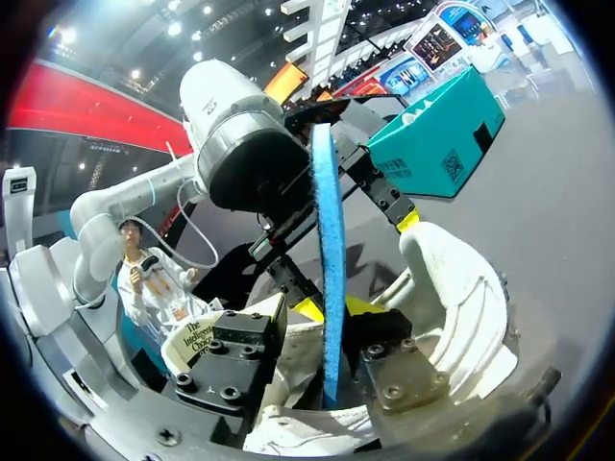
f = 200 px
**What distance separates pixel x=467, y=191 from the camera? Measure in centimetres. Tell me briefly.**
Approximately 25 centimetres.

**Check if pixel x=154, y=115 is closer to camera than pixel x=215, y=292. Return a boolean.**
false

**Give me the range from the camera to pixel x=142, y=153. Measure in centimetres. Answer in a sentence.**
The depth is 426 centimetres.

